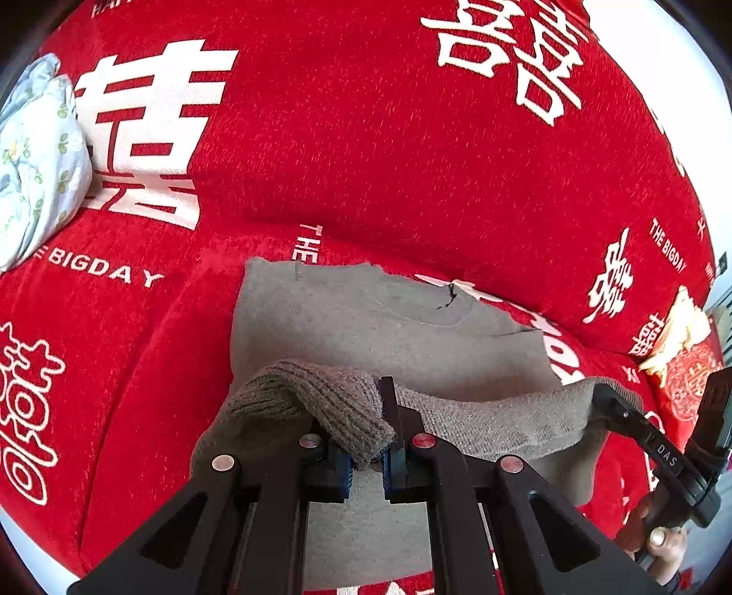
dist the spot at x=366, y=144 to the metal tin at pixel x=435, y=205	not in view
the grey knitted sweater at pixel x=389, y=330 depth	30.8 cm
